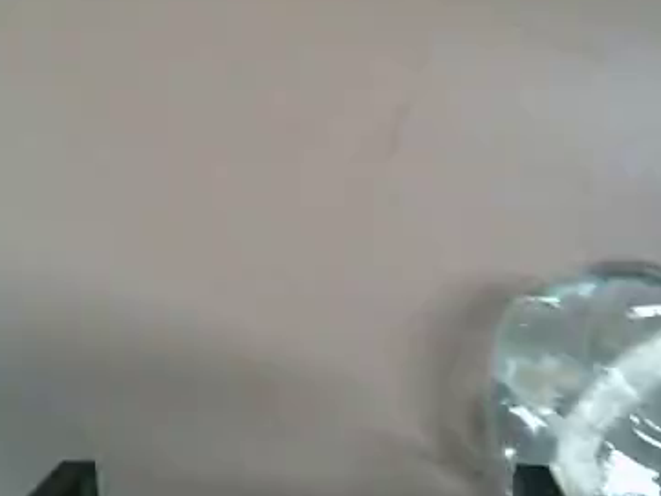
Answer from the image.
the depth at pixel 356,323? (Unit: inches) Tell me briefly.

8.9 inches, roughly.

does pixel 348,319 sit further than 3.7 inches away from the lens
True or false?

true

Give me the range from the camera to pixel 308,255. (Unit: inches) Tell me briefly.

Maybe 9.4 inches.

